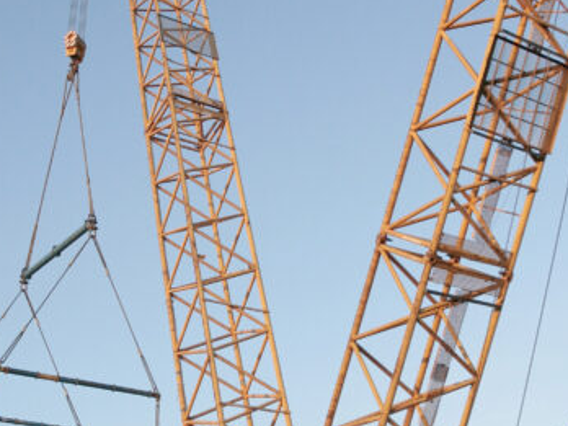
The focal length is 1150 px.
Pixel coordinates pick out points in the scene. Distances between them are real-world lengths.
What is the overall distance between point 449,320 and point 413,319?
1112 millimetres

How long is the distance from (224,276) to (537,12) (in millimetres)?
14008

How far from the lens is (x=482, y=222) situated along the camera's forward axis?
26.5 metres

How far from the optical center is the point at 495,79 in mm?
26170

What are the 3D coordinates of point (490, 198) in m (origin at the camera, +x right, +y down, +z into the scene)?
(4.82, -0.34, 26.81)

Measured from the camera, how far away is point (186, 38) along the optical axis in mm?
38933

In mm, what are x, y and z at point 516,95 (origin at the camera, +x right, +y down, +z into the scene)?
(5379, -2720, 26549)

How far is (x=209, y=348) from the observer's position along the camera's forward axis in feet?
115

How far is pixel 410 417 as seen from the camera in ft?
87.7

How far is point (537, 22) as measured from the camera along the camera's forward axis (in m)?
26.4

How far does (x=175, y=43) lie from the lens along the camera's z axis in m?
38.7

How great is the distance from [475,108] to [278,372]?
12.7 metres

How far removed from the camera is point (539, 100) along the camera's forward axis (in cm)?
2673

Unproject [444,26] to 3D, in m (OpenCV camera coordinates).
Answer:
(3.71, -4.30, 26.61)

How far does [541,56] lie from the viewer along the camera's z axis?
26381mm
